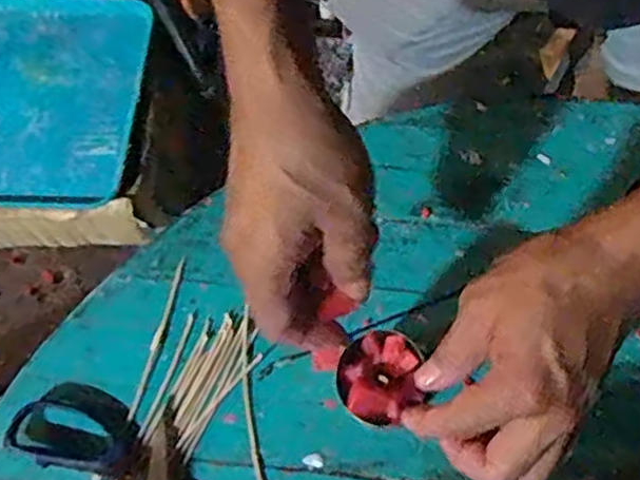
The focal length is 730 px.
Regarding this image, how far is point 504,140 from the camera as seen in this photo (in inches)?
21.67

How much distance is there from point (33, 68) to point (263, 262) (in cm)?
97.8

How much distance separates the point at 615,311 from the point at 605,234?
0.04 meters

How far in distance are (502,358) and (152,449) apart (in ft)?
0.88

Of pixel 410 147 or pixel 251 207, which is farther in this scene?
pixel 410 147

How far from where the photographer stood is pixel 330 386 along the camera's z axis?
0.51 meters

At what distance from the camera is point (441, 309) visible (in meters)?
0.52

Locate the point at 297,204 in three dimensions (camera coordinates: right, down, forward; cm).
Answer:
(-0.9, -1.7, 34.0)

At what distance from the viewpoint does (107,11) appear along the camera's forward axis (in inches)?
47.20

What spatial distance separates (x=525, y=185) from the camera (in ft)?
1.76

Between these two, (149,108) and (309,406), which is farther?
(149,108)

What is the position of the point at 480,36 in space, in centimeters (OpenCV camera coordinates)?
(15.2, -19.2, 66.2)

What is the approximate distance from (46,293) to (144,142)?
0.39 meters

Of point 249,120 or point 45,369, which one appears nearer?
point 249,120

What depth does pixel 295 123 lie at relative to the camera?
33.9 centimetres

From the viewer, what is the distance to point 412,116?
22.00 inches

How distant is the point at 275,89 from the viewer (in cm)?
34.0

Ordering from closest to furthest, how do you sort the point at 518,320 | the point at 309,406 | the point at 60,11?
the point at 518,320
the point at 309,406
the point at 60,11

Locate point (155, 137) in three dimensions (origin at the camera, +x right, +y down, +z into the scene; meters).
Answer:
(-0.250, -0.161, 1.163)

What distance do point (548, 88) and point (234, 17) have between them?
31.6 cm

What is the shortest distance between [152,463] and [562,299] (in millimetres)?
303

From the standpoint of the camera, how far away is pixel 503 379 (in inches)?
13.38

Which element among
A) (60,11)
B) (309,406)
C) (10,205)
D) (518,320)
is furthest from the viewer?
(60,11)
